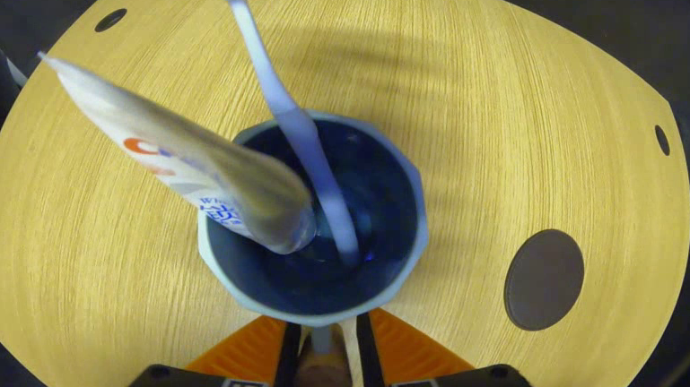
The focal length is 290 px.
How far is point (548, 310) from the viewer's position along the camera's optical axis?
0.188 meters

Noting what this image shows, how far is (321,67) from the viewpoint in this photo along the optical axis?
22.9 cm

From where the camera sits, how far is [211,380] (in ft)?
0.209

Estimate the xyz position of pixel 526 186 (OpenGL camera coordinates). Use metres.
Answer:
(0.156, 0.005, -0.212)

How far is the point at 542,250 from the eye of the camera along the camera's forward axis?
0.655 ft

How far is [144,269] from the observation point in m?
0.181

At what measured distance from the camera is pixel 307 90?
223 mm

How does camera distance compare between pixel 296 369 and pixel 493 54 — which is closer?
pixel 296 369

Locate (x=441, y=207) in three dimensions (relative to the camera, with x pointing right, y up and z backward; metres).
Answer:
(0.072, -0.012, -0.205)

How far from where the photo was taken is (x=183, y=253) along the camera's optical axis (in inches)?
7.37

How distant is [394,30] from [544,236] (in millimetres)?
263

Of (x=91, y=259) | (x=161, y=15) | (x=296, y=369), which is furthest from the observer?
(x=161, y=15)

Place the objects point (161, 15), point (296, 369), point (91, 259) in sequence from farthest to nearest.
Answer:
point (161, 15) > point (91, 259) > point (296, 369)

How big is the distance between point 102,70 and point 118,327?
1.054 feet

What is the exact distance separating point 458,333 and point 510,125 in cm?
20.5

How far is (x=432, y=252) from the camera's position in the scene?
0.197 m

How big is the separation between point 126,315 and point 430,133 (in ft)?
1.019

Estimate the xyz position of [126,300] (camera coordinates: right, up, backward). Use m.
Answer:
(-0.180, -0.104, -0.172)

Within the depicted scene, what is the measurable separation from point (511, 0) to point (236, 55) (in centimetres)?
38.1

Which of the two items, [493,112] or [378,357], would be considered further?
[493,112]

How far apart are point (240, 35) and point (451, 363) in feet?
1.079

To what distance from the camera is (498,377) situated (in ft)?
0.215

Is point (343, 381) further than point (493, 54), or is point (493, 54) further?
point (493, 54)
